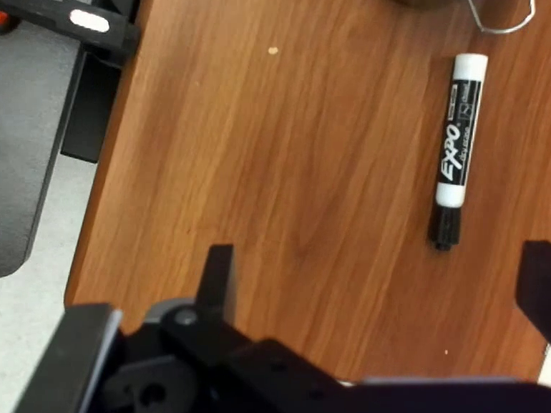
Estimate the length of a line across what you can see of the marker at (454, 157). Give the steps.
Real span ≈ 12.0 cm
Endpoints: (440, 250), (472, 53)
Span in pixels = √((472 - 440)² + (250 - 53)²) = 200 px
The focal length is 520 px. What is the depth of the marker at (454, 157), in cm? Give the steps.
Distance from the camera = focal length · real span / span in pixels = 520 · 12.0 / 200 = 31.2 cm
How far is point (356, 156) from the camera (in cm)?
31.7
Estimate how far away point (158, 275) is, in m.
0.308
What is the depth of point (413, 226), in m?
0.330
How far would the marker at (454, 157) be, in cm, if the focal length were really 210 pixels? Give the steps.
Distance from the camera = focal length · real span / span in pixels = 210 · 12.0 / 200 = 12.6 cm
